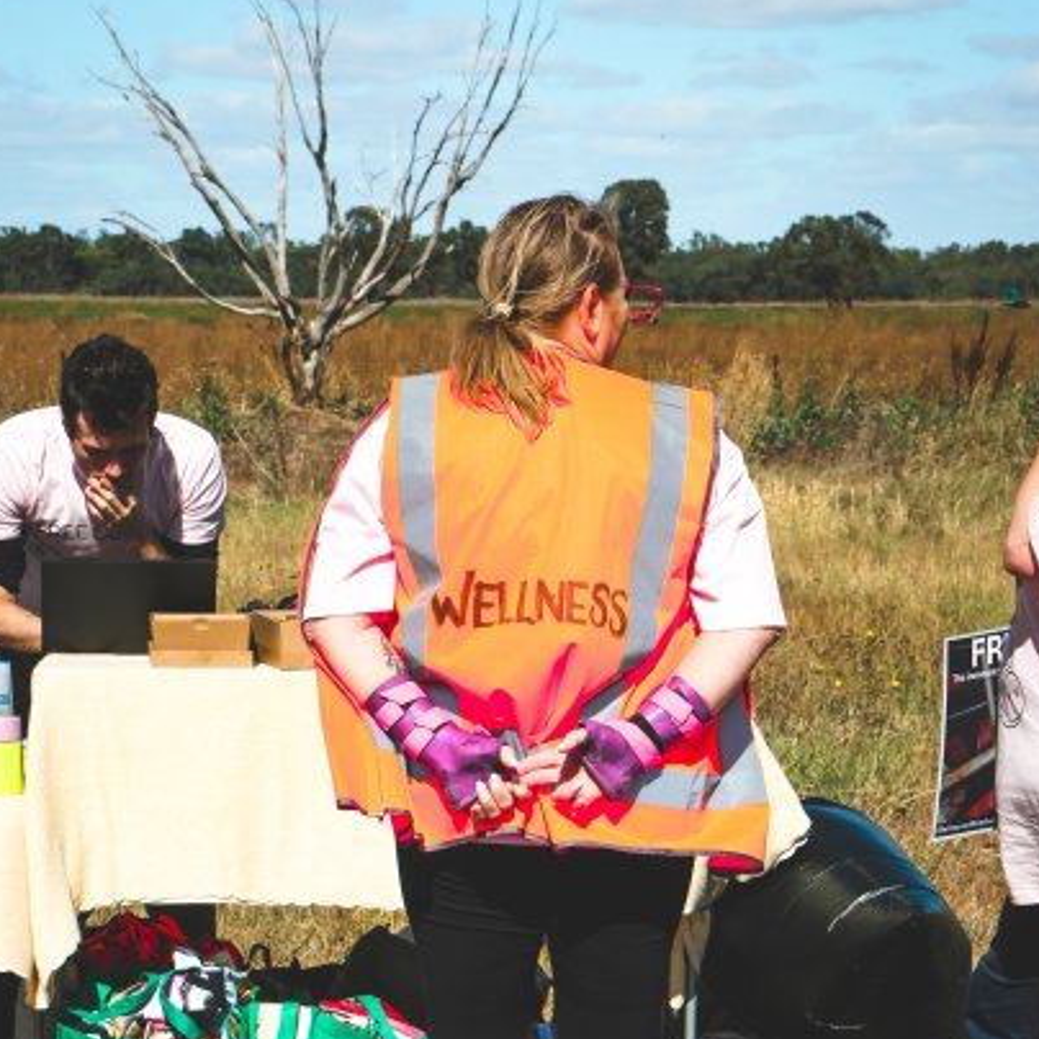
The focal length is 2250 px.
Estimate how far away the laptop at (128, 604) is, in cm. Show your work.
Endpoints: (40, 607), (216, 606)
Actual span ~ 38.1 cm
Span in the image = sqrt((216 - 40)**2 + (607 - 606)**2) = 176 px
Distance = focal length * actual span / span in the image = 2250 * 38.1 / 176 = 487.1 cm
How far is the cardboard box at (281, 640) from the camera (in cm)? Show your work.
Endpoints: (253, 650), (310, 650)
Actual span ~ 12.1 cm
Span in the image = 310 - 253 = 57 px
Distance = focal length * actual span / span in the image = 2250 * 12.1 / 57 = 477.6 cm
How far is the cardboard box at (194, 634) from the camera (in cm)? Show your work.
Endpoints: (150, 632), (250, 632)
Actual span ~ 21.1 cm
Span in the image = 250 - 150 = 100 px
Distance = focal length * actual span / span in the image = 2250 * 21.1 / 100 = 474.8 cm
